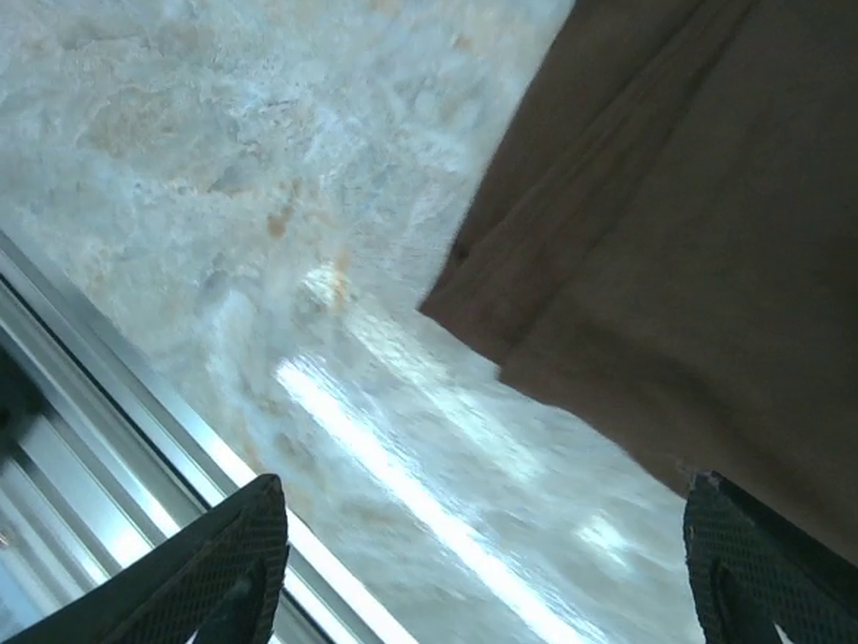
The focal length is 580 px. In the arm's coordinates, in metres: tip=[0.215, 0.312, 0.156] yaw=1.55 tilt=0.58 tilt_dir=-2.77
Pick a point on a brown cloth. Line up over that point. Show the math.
Brown cloth: at (693, 263)
Spot straight below the gripper: (570, 406)
Offset right in the picture ≈ 0.050 m
Offset up in the picture ≈ 0.058 m
Picture right, in the arm's axes = (cos(yaw), sin(yaw)) = (cos(1.55), sin(1.55)) = (0.021, 1.000)
Picture up, in the arm's axes = (-sin(yaw), cos(yaw)) = (-1.000, 0.021)
Move = offset right * picture right + offset up * picture up = 0.050 * (0.021, 1.000) + 0.058 * (-1.000, 0.021) = (-0.057, 0.051) m
Target = tip + move = (0.215, 0.312) + (-0.057, 0.051) = (0.158, 0.363) m
Length of the move = sqrt((-0.057)^2 + 0.051^2) = 0.076 m
Already lined up (within 0.02 m)? 0.076 >= 0.02, so no
